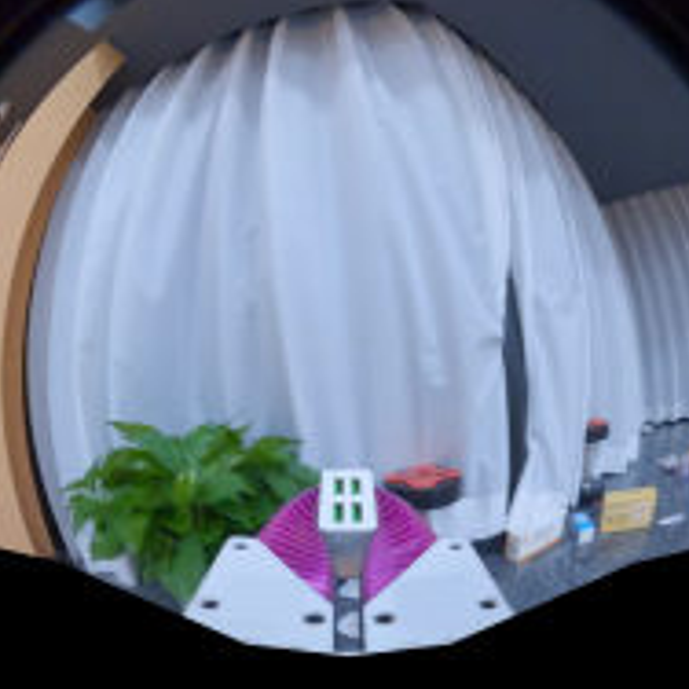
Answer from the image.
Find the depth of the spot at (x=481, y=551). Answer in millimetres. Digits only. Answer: 608
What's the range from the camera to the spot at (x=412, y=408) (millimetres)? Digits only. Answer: 638
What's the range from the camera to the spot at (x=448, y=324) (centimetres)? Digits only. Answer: 59.8
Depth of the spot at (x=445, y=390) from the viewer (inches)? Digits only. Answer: 24.2
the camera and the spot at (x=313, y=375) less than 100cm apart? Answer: Yes.
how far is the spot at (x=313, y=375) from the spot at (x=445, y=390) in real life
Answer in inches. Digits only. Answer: 10.3
